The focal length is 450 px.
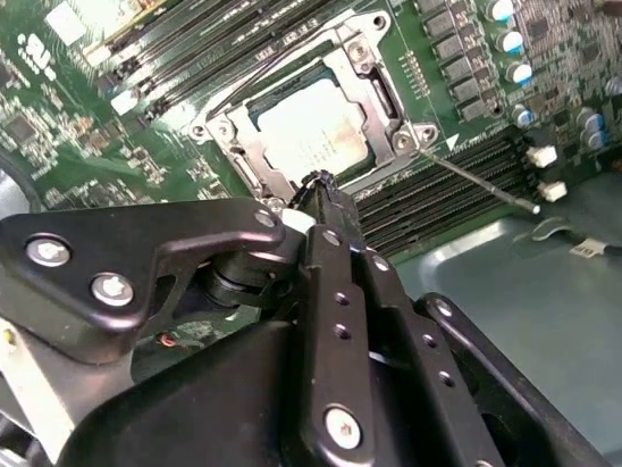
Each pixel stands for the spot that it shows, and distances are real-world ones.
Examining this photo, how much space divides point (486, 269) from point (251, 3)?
0.17 metres

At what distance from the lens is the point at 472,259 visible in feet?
0.78

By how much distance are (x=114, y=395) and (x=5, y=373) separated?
0.02 metres

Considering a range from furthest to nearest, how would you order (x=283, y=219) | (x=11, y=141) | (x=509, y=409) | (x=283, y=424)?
(x=11, y=141) > (x=283, y=219) > (x=509, y=409) > (x=283, y=424)

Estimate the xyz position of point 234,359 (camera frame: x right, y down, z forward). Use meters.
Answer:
(-0.013, 0.022, 0.077)

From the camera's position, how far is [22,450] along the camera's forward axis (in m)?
0.23

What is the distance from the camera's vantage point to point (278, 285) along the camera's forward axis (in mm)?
117

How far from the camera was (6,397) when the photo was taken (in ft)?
0.26

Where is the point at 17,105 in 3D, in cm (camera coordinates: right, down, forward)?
(-13.8, -6.1, 20.5)

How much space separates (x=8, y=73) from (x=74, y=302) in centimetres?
18.5

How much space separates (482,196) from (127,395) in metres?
0.21

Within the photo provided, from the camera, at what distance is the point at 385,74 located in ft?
0.65

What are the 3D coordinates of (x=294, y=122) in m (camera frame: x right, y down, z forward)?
(-0.008, -0.051, 0.205)

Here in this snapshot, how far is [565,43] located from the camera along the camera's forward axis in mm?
199

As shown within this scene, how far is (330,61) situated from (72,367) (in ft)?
0.53

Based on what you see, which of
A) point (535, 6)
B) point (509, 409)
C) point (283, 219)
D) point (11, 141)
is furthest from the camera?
point (11, 141)

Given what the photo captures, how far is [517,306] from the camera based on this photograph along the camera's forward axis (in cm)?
20.1

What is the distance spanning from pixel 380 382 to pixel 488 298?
141 mm

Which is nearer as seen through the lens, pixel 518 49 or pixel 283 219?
pixel 283 219

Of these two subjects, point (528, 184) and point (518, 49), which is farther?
point (528, 184)

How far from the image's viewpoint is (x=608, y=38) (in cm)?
19.8

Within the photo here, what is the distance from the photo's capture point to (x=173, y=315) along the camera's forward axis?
0.10 meters

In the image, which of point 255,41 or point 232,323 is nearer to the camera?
point 255,41
